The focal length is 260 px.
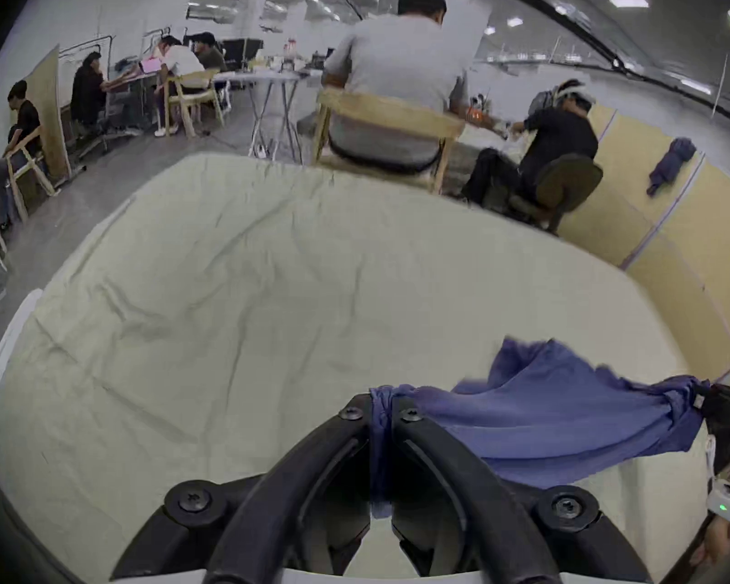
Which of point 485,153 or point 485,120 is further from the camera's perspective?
point 485,120

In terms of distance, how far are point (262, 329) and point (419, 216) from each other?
0.45 meters

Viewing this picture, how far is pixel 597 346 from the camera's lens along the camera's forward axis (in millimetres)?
425

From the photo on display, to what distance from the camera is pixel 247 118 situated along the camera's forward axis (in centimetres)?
254.1

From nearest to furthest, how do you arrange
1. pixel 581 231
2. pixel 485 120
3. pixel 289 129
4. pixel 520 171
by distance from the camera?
1. pixel 520 171
2. pixel 289 129
3. pixel 581 231
4. pixel 485 120

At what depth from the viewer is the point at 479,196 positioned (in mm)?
1581

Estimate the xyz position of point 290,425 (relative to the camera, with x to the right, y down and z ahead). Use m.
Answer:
(-0.084, 0.147, 0.257)

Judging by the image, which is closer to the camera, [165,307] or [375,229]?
[165,307]

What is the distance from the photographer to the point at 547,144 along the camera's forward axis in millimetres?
964

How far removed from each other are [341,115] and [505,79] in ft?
20.68

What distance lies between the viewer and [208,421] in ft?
0.77

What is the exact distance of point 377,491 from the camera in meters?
0.09

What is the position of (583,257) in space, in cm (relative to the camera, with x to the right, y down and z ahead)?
(79.9, -12.3, 72.2)

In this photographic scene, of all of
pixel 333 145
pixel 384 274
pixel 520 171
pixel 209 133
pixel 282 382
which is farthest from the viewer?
pixel 209 133

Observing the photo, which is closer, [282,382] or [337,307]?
[282,382]

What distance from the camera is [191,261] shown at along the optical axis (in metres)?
0.37

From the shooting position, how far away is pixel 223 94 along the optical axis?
2.26 metres

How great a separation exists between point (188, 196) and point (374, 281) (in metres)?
0.47

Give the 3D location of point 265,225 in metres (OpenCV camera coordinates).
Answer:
(-0.194, -0.127, 0.468)

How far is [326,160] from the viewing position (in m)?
0.89

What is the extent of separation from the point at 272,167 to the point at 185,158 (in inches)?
12.15

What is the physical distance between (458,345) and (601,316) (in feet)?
1.68

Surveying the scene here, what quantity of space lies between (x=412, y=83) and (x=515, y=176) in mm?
875
